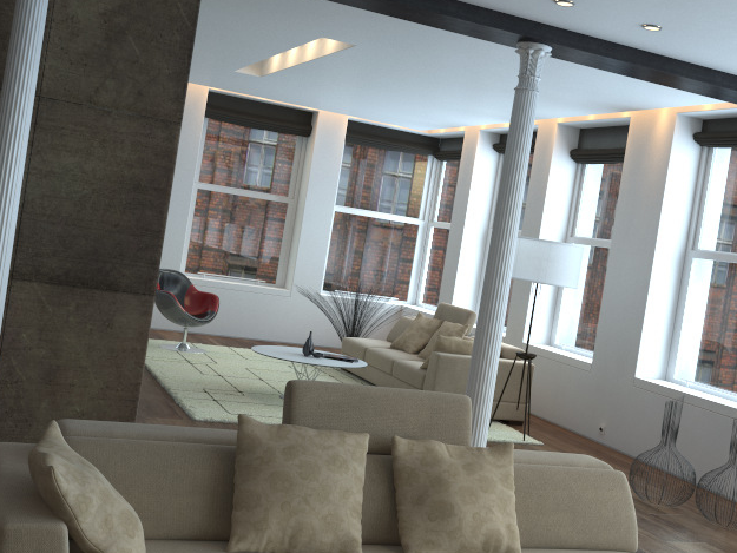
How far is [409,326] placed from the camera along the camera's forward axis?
36.6 feet

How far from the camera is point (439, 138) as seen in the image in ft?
46.9

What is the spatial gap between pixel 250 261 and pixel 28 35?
8.18 meters

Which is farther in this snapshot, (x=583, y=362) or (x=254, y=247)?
(x=254, y=247)

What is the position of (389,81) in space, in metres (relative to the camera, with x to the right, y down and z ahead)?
(0.20, -1.84, 9.86)

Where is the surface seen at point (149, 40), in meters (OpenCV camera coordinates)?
(-1.24, -1.34, 6.00)

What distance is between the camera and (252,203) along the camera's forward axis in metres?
13.6

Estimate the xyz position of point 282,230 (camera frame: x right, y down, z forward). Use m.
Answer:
(-1.11, -0.60, 13.73)

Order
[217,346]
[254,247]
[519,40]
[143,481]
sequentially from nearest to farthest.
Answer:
1. [143,481]
2. [519,40]
3. [217,346]
4. [254,247]

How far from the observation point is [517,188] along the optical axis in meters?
6.55

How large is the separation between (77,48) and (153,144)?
66 centimetres

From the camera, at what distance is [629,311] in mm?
9175

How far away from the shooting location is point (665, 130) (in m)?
9.00

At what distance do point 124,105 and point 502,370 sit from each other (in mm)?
4774

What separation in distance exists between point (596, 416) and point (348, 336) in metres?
3.85

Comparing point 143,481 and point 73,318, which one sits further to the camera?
point 73,318

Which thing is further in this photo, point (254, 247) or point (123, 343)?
point (254, 247)

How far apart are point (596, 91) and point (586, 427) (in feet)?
10.3

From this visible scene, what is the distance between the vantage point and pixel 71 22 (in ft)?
19.2

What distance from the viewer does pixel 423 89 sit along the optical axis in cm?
994

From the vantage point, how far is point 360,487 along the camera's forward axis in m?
3.89

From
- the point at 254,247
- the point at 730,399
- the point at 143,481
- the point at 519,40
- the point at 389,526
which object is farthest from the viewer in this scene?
the point at 254,247

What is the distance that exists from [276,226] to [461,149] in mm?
2616
